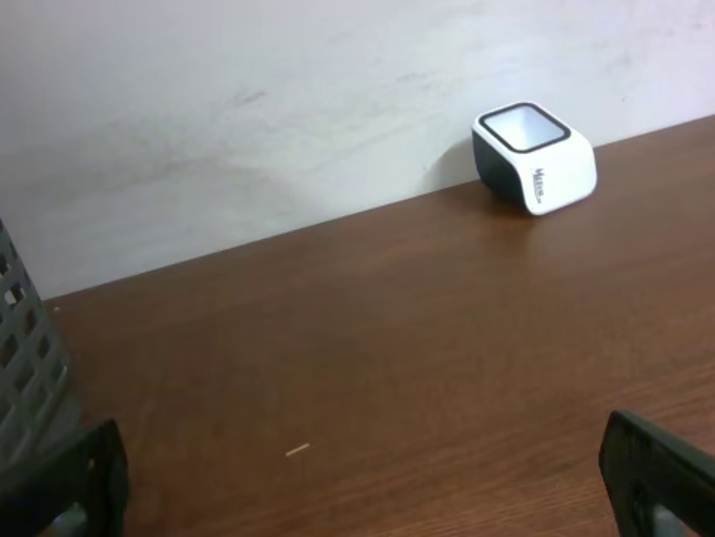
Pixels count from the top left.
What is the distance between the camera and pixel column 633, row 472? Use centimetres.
Approx. 8.3 cm

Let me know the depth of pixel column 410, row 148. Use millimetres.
Approx. 609 mm

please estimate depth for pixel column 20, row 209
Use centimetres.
Approx. 59.5 cm

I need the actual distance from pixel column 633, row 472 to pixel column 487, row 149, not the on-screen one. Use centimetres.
Approx. 49.1 cm

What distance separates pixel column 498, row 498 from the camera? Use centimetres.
Approx. 25.5 cm

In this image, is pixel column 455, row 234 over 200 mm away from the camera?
Yes

